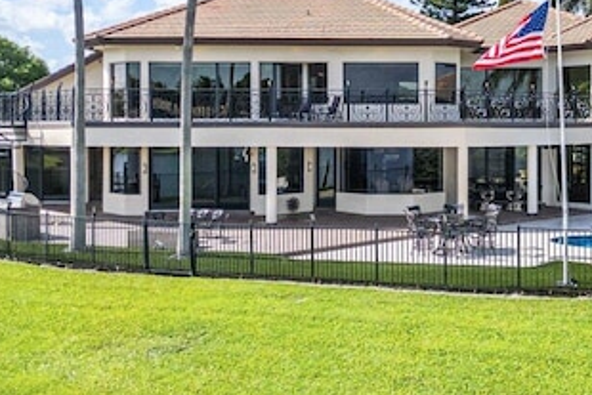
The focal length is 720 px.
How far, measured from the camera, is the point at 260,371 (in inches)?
414

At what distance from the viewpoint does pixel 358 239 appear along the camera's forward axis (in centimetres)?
1826

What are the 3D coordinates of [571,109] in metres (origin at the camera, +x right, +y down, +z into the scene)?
(9.24, -2.91, 22.96)

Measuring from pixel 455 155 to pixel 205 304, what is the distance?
13.6 meters

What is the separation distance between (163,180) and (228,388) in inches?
589

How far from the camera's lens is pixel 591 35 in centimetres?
2287

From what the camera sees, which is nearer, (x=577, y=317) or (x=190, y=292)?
(x=577, y=317)

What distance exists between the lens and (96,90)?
77.2 feet

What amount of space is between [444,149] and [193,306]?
13.1 metres

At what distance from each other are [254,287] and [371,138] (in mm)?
8539

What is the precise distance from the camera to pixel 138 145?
22.4m

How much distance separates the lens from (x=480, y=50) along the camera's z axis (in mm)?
24445

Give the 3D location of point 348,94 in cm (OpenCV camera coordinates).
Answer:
(169, -331, 2293)

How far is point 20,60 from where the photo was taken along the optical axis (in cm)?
6673

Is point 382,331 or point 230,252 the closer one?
point 382,331

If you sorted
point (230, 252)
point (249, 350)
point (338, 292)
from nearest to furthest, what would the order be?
1. point (249, 350)
2. point (338, 292)
3. point (230, 252)

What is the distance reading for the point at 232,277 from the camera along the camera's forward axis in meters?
15.3

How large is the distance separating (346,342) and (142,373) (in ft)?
9.60

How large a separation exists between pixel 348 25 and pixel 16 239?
11.6 meters

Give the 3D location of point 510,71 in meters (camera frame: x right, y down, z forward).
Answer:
(7.77, -4.56, 25.06)

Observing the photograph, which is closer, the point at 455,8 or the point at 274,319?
the point at 274,319

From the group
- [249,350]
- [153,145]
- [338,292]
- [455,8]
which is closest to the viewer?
[249,350]

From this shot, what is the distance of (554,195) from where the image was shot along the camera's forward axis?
24.7 meters
